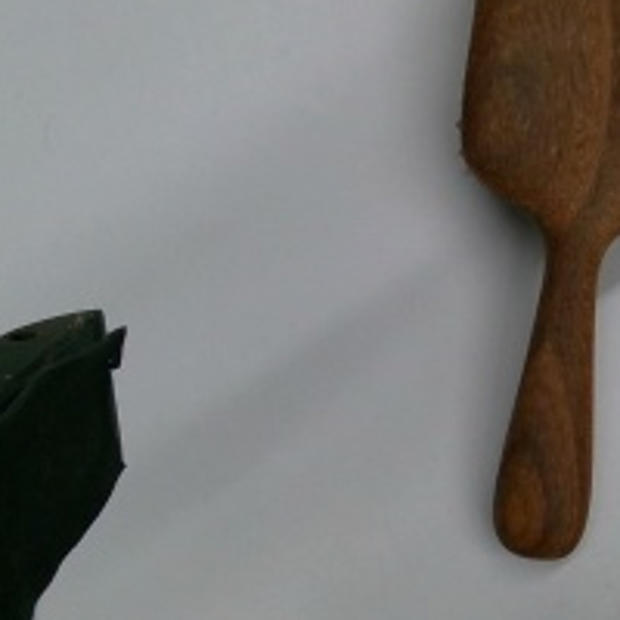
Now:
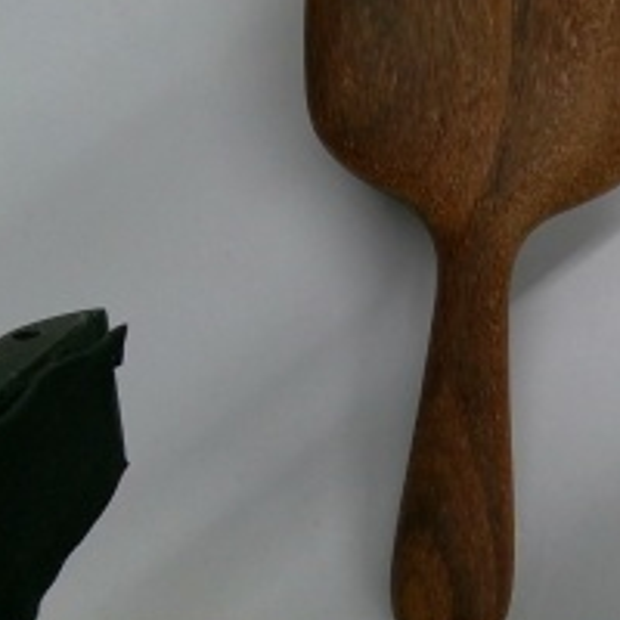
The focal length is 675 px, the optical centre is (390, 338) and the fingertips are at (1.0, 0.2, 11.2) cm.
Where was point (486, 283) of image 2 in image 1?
[582, 270]
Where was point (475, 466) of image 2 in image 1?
[567, 405]
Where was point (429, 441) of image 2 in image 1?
[533, 385]
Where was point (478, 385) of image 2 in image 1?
[572, 344]
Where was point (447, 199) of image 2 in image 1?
[558, 208]
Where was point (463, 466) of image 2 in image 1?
[558, 404]
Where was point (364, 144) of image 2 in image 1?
[502, 168]
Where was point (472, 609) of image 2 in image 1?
[560, 518]
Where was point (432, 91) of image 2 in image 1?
[553, 134]
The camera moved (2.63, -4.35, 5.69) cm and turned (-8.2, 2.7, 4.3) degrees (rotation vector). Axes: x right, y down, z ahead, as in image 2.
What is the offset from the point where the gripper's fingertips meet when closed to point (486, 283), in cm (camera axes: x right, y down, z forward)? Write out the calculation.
In image 1: (582, 270)
Lens distortion: small
With the camera's turn undone = (582, 270) rotated by (8.2, -2.7, -4.3) degrees = (543, 158)
Parallax in y = 158 − 283 = -125 px
Pixels from centre = 158 − 338 = -180 px
Depth = (focal length × move down − pixels from centre × move ahead) ÷ parallax = (675 × (-4.35) − (-180) × 5.69) ÷ (-125) = (-2936.25 − (-1024.2)) ÷ (-125) = -1912.05 ÷ (-125) = 15.3 cm
Right of the camera = (x − centre x) × depth ÷ focal length = (486 − 390) × 15.3 ÷ 675 = 2.2 cm
Down from the camera = (y − centre y) × depth ÷ focal length = (283 − 338) × 15.3 ÷ 675 = -1.2 cm
Offset = (right, down, depth) − fingertips = (2.2, -1.2, 15.3) − (1.0, 0.2, 11.2) = (1.2, -1.4, 4.1) cm
Between the fingers? no
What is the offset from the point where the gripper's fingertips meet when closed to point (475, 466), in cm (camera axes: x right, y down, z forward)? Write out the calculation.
In image 1: (567, 405)
Lens distortion: small
With the camera's turn undone = (567, 405) rotated by (8.2, -2.7, -4.3) degrees = (534, 296)
Parallax in y = 296 − 466 = -170 px
Pixels from centre = 296 − 338 = -42 px
Depth = (focal length × move down − pixels from centre × move ahead) ÷ parallax = (675 × (-4.35) − (-42) × 5.69) ÷ (-170) = (-2936.25 − (-238.98)) ÷ (-170) = -2697.27 ÷ (-170) = 15.9 cm
Right of the camera = (x − centre x) × depth ÷ focal length = (475 − 390) × 15.9 ÷ 675 = 2.0 cm
Down from the camera = (y − centre y) × depth ÷ focal length = (466 − 338) × 15.9 ÷ 675 = 3.0 cm
Offset = (right, down, depth) − fingertips = (2.0, 3.0, 15.9) − (1.0, 0.2, 11.2) = (1.0, 2.8, 4.7) cm
Between the fingers? no
